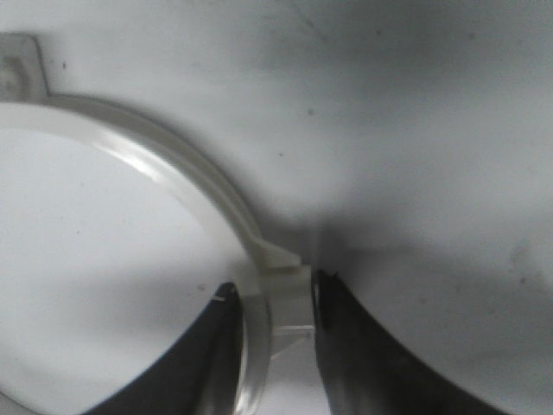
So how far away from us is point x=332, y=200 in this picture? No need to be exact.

Roughly 12 cm.

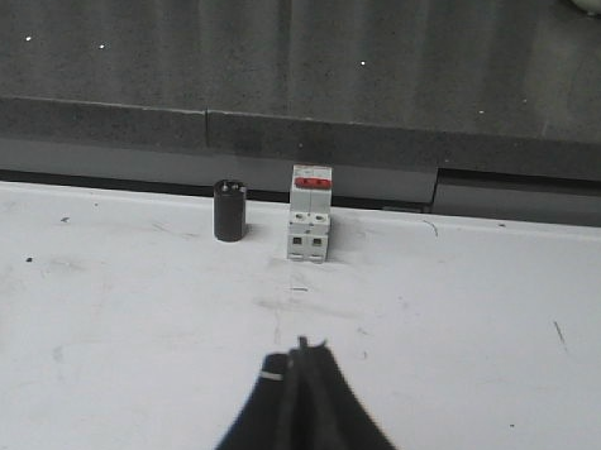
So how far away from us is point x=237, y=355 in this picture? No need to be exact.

Roughly 46 cm.

